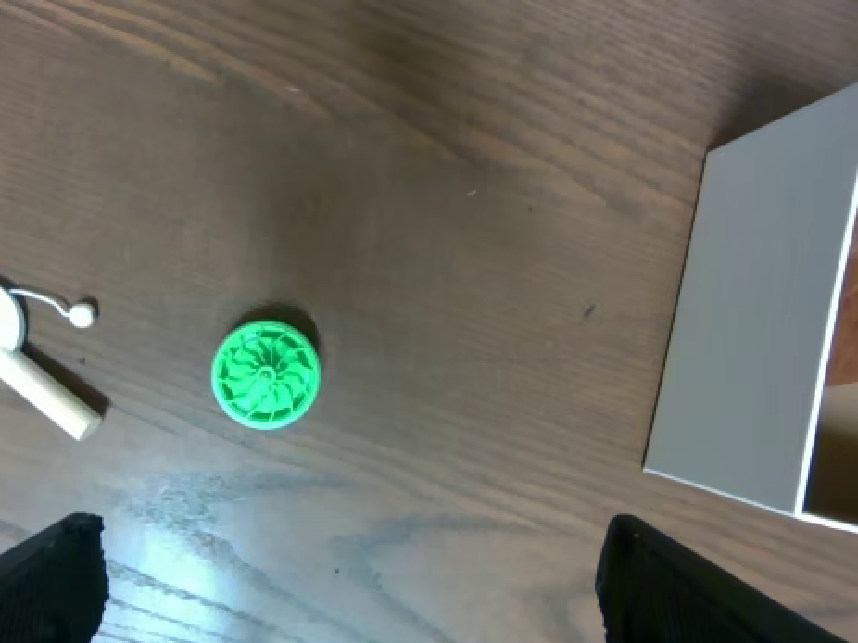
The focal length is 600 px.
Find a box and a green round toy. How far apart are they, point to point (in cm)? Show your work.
Box: pixel (740, 397), depth ≈ 27.6 cm
Green round toy: pixel (267, 369), depth ≈ 28.7 cm
Difference across the image ≈ 22.0 cm
Depth difference = 28.7 - 27.6 = 1.1 cm
Straight-line distance = √(difference across the image² + depth difference²) = √(22.0² + 1.1²) = 22.0 cm
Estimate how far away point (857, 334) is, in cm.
25.8
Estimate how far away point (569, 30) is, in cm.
33.6
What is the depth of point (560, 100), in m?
0.334
